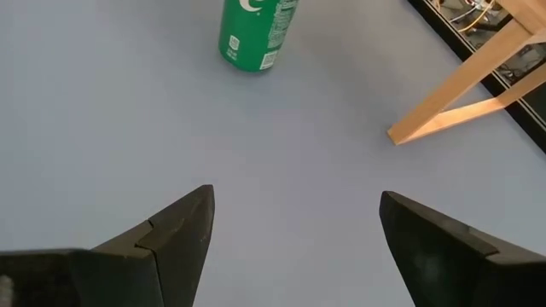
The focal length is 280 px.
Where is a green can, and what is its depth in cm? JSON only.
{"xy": [257, 20], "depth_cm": 25.4}
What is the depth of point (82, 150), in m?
0.211
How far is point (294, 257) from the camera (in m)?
0.218
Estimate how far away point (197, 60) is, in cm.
29.5
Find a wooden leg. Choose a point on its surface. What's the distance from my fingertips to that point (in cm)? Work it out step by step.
Where the fingertips would meet: at (302, 201), depth ≈ 10.9 cm
Wooden leg: at (505, 43), depth ≈ 20.6 cm
Ahead = object depth − fingertip depth = 20.6 − 10.9 = 9.7 cm
Right of the fingertips ≈ 16.2 cm
Down from the fingertips ≈ -10.2 cm
Straight-line distance = √(ahead² + right² + down²) = √(9.7² + 16.2² + (-10.2)²) = 21.5 cm
